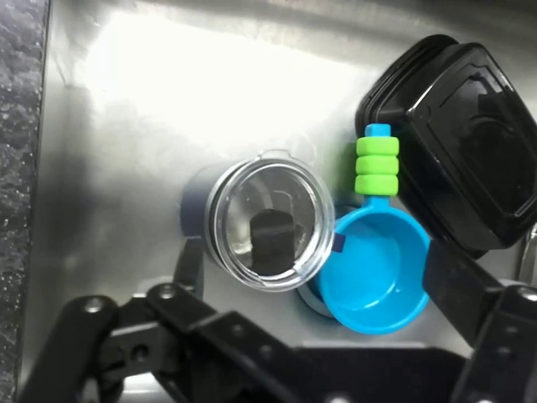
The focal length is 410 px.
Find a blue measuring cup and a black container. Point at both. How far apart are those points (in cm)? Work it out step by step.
Blue measuring cup: pixel (375, 268), depth ≈ 40.6 cm
Black container: pixel (476, 151), depth ≈ 37.6 cm
Difference across the image ≈ 14.0 cm
Depth difference = 40.6 - 37.6 = 3.0 cm
Straight-line distance = sqrt(difference across the image^2 + depth difference^2) = sqrt(14.0^2 + 3.0^2) = 14.3 cm
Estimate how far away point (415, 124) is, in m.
0.358
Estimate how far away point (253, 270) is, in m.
0.261
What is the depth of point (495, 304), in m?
0.108
